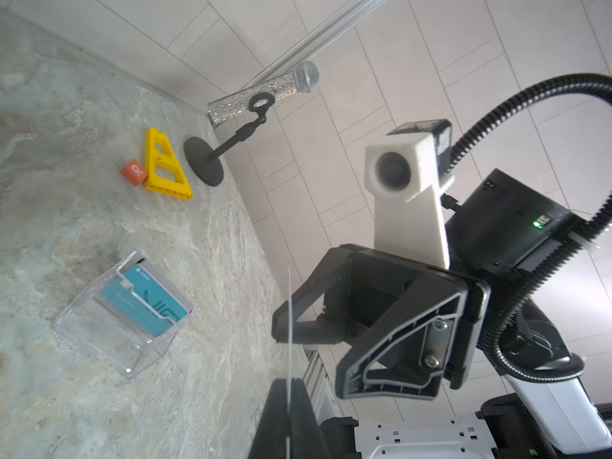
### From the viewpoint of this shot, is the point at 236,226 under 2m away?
Yes.

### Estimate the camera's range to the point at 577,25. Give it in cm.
59cm.

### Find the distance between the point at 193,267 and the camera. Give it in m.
0.46m.

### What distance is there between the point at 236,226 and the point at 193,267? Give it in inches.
8in.

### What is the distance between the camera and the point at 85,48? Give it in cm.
43cm.

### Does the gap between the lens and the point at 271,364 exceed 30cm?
Yes.

